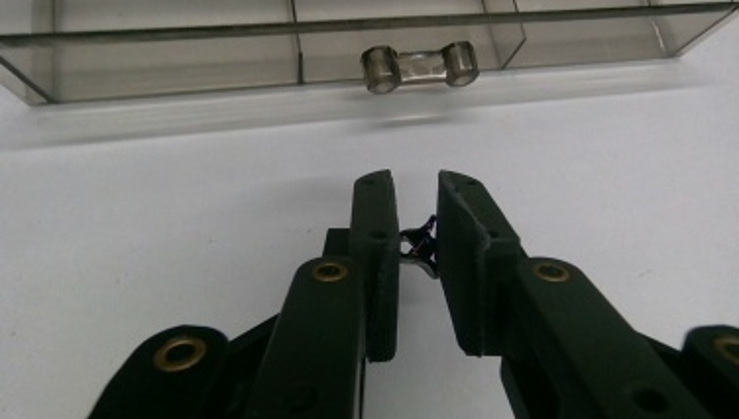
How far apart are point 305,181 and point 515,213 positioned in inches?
2.67

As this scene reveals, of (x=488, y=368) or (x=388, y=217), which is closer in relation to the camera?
(x=388, y=217)

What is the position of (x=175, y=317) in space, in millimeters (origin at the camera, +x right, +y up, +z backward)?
(-52, -29, -116)

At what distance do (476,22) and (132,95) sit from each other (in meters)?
0.105

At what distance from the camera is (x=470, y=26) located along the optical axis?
123mm

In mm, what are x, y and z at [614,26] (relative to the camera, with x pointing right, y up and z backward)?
(78, 59, -132)

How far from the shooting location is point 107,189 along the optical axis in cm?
12.4

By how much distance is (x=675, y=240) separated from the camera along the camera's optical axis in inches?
5.53

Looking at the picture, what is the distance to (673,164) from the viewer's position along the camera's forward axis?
0.149 metres

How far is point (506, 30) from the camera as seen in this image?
126 mm

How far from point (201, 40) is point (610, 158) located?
13.5 centimetres

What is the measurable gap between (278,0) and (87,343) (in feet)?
0.393

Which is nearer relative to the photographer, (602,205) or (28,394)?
(28,394)

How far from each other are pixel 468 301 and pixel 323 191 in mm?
61

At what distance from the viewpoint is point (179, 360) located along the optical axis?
0.061m

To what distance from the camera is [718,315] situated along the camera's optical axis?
13.4 centimetres

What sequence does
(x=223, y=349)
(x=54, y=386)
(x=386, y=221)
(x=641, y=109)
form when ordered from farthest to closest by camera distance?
(x=641, y=109) → (x=54, y=386) → (x=386, y=221) → (x=223, y=349)

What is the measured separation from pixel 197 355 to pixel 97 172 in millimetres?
89

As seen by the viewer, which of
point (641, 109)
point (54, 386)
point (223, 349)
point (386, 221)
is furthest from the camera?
point (641, 109)

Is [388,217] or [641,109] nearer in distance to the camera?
[388,217]

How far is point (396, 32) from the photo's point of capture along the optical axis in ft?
0.397

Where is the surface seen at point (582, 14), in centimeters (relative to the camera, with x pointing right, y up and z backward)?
(6.4, 5.8, -12.4)

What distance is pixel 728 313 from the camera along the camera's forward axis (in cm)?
13.5
